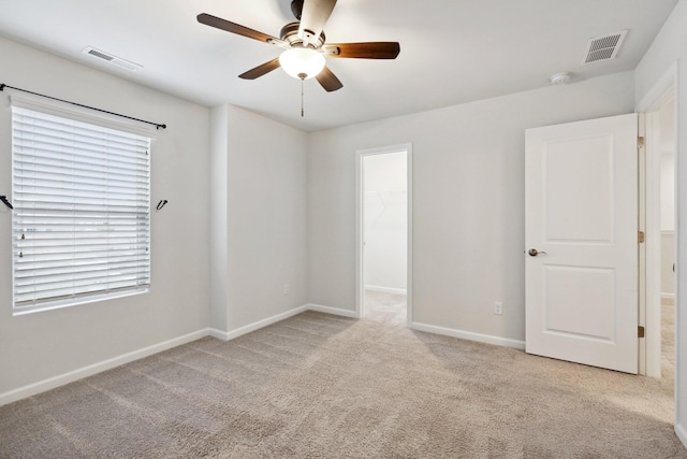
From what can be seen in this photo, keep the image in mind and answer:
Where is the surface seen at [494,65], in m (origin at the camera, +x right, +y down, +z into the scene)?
(1.20, -1.30, 2.61)

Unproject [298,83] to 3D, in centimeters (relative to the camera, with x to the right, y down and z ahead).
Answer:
(-40, -130, 293)

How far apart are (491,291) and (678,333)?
4.94 ft

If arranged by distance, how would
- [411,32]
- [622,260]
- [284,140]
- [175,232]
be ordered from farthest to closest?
[284,140]
[175,232]
[622,260]
[411,32]

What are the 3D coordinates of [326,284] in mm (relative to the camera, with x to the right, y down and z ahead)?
(-226, 744, 4465)

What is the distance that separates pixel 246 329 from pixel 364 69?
2870 mm

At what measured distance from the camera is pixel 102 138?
2.76 meters

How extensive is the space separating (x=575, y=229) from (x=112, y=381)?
3.98 m

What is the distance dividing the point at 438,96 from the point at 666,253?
508 centimetres

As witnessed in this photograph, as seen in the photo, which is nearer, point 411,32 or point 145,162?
point 411,32

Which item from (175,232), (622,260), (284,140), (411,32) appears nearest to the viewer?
(411,32)

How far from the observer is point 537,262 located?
2.98m

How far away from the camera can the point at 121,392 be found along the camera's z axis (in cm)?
239

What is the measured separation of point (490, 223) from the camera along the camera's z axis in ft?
10.9

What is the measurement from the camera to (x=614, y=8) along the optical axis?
1920 millimetres

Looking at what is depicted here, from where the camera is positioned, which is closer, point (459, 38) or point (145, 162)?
point (459, 38)

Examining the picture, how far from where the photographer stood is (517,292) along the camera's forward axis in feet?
10.5

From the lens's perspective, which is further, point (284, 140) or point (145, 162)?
point (284, 140)

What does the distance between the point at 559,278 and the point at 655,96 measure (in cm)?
151

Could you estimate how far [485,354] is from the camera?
3.04 meters

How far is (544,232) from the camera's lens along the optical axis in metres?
2.95

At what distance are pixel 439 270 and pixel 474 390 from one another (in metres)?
1.42

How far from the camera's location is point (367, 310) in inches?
181
